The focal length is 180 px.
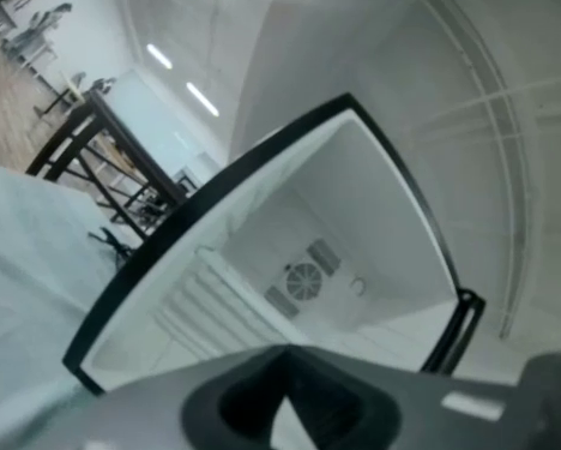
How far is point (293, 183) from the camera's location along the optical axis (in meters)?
0.380

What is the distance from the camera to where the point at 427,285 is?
0.879 ft

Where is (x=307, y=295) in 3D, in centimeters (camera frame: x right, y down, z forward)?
(5.9, 15.4, 37.0)

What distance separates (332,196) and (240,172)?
209mm

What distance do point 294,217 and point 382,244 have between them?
0.613 feet

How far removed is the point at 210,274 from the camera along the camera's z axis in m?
0.326

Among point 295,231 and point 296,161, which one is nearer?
point 296,161

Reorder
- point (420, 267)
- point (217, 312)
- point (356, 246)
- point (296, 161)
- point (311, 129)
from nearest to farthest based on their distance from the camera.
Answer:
point (311, 129)
point (296, 161)
point (420, 267)
point (217, 312)
point (356, 246)

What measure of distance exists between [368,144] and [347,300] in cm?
34.3

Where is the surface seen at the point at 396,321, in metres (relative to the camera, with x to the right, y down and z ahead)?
(0.241, 0.191, 0.298)

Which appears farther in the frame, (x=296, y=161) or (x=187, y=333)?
(x=187, y=333)

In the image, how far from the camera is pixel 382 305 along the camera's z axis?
0.359m

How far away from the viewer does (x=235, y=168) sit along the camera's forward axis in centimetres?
15.8

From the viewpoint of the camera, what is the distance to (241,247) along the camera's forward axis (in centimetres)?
35.4

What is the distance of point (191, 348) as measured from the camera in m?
0.265

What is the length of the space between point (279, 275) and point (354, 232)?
176mm

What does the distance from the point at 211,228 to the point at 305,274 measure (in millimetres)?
261

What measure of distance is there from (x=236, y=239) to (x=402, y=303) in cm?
38.1

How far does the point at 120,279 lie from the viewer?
0.387 feet

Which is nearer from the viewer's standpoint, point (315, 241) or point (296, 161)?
point (296, 161)

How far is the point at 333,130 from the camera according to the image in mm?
209

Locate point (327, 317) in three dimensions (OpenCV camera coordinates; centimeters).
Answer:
(11.2, 21.4, 37.6)

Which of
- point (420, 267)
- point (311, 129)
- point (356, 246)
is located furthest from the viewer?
point (356, 246)
